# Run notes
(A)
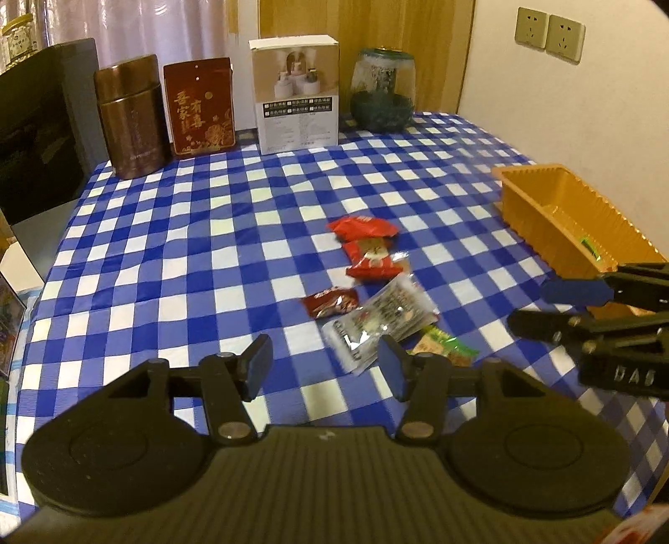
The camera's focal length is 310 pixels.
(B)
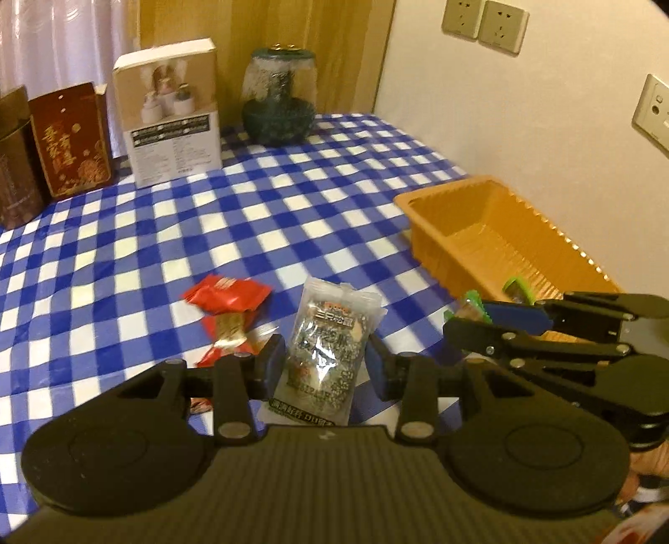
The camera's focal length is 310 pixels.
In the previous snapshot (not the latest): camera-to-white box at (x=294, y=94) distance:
43 cm.
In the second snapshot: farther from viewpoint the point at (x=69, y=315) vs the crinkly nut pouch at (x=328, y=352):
The point at (x=69, y=315).
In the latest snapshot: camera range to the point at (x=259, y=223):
36 cm.
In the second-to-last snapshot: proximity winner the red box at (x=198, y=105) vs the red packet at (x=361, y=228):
The red packet.
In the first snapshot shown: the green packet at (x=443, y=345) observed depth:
24 cm.
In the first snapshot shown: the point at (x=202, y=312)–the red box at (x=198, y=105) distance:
35 cm.
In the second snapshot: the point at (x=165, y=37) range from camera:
35 cm.
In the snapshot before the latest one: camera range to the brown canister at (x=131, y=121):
38 cm.
